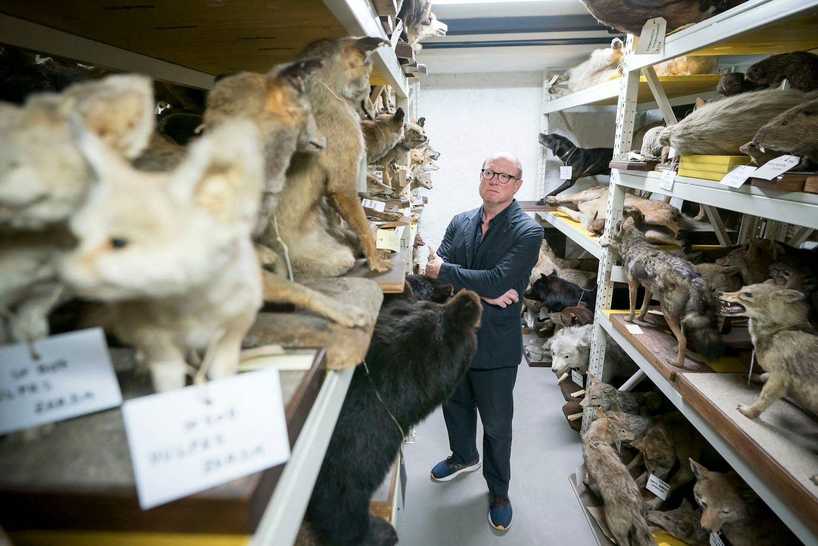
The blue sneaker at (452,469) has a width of 0.10 metres.
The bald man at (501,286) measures 0.50 metres across.
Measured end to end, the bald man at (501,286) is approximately 1.70 metres.
